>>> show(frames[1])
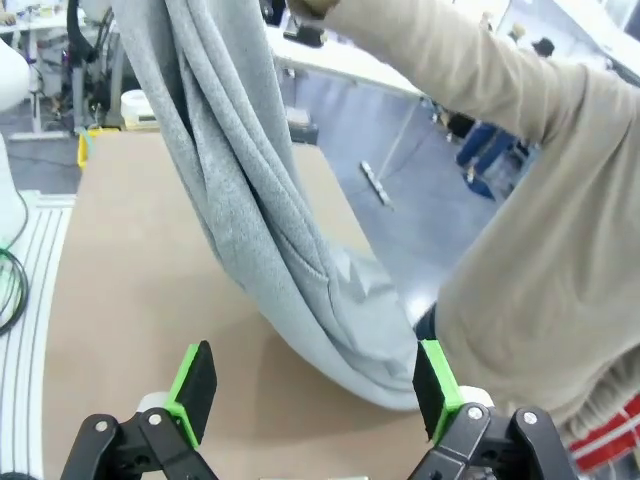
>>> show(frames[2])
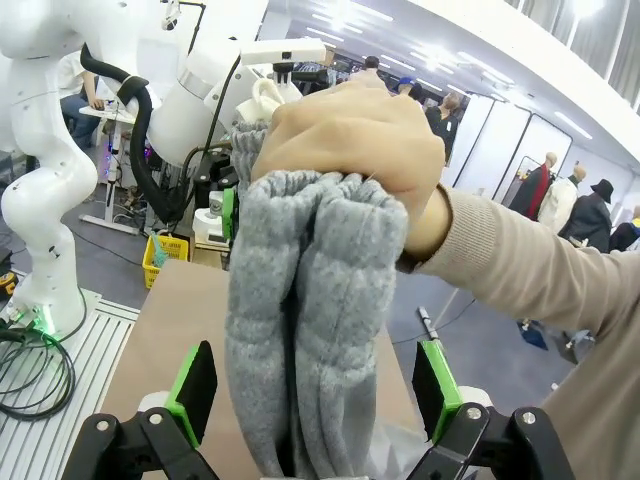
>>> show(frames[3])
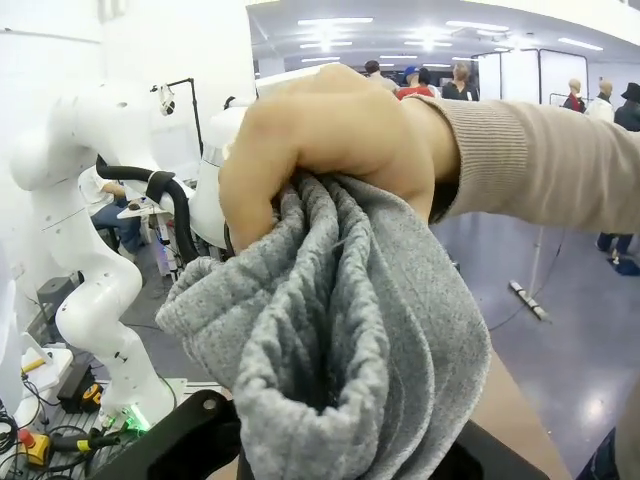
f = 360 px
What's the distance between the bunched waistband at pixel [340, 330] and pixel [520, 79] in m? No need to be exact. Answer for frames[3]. about 6.0 meters
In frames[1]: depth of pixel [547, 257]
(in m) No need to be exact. about 0.4 meters
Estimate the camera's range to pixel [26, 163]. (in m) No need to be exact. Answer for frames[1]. about 1.6 meters
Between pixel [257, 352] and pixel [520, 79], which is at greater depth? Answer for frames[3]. pixel [520, 79]
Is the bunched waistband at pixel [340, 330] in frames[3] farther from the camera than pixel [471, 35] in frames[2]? nope
